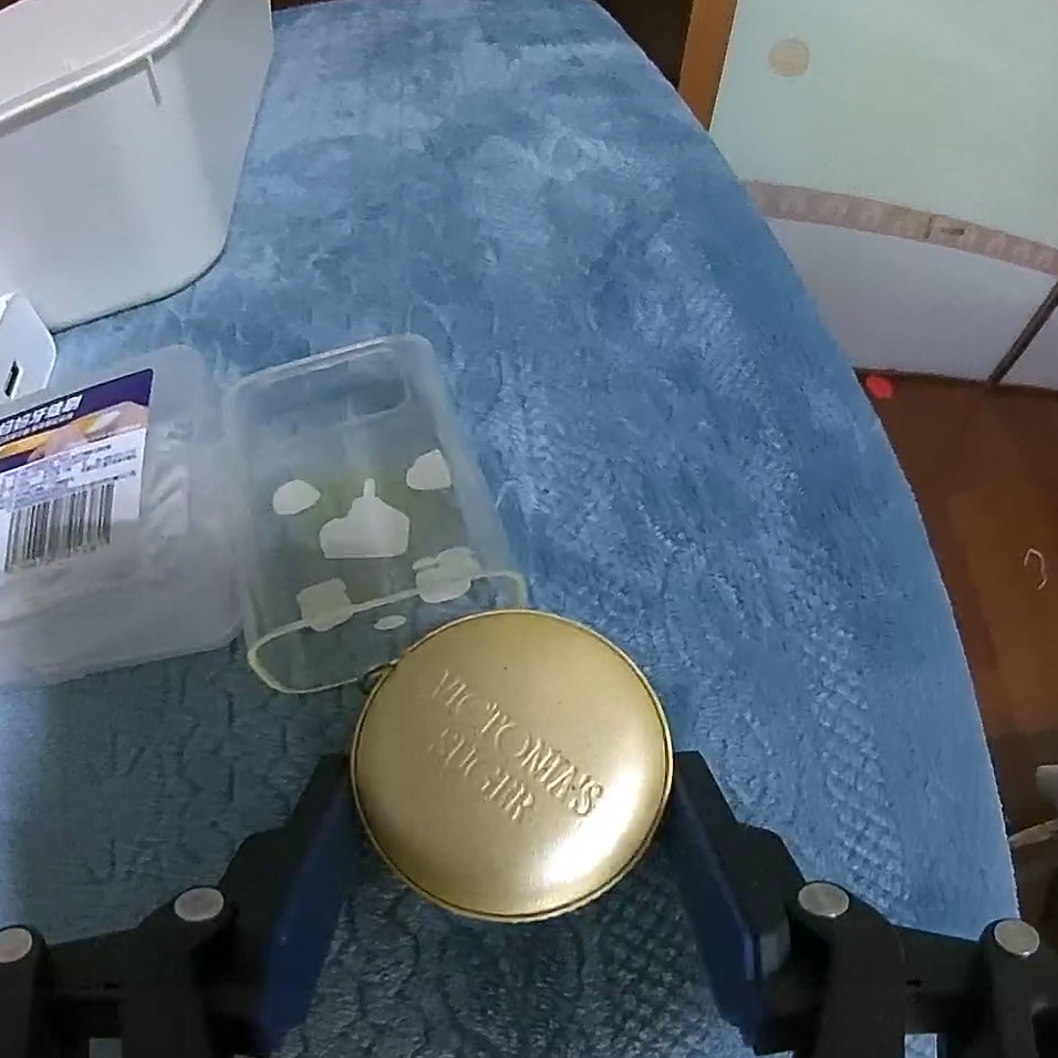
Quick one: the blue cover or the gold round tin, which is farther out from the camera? the blue cover
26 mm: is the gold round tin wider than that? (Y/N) Y
